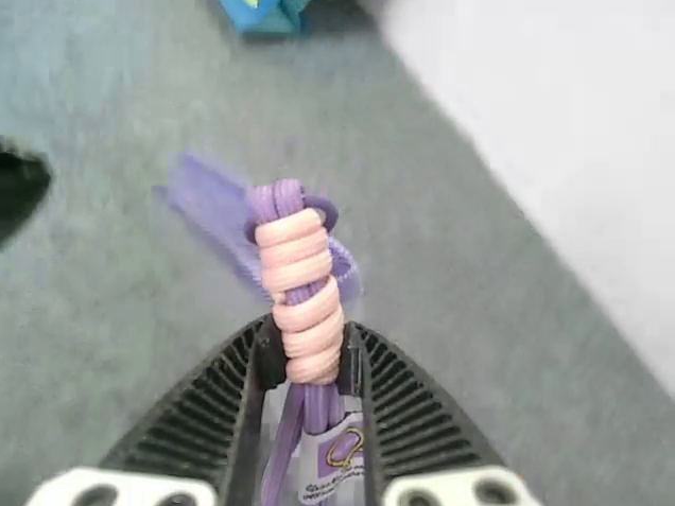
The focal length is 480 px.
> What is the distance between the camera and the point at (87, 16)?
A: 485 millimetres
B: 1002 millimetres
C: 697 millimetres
A
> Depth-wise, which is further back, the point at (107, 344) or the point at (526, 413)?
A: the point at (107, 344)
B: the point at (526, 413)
B
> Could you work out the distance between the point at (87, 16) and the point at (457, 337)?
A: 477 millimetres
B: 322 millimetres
A
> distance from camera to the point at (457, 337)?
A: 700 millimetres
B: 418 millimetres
B
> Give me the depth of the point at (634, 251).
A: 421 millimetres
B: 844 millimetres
A
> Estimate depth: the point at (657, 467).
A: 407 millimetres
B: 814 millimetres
A
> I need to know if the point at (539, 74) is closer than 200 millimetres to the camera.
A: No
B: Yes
A
